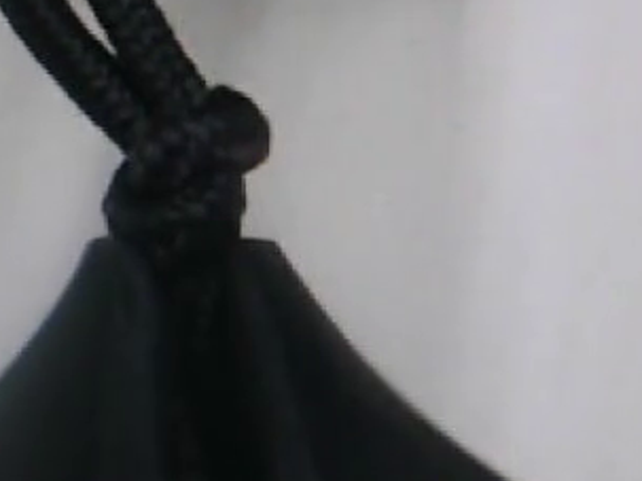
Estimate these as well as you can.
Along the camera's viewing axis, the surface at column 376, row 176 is 31cm out.
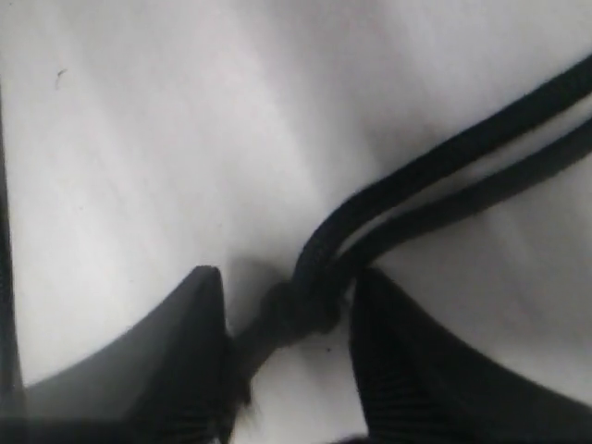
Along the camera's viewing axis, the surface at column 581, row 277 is 11cm out.
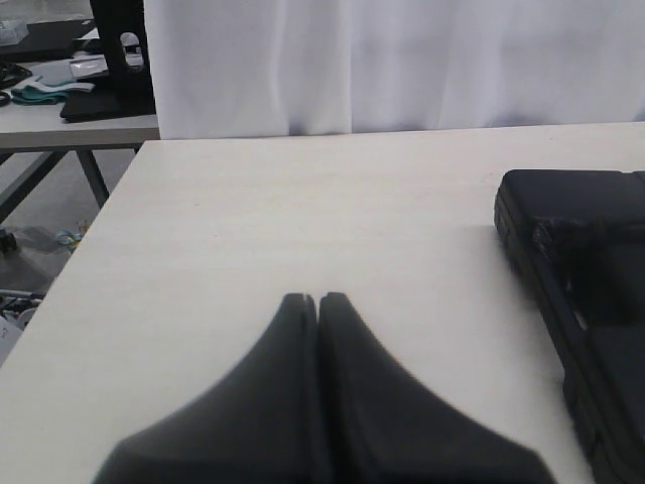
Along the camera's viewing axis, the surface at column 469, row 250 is 45cm out.
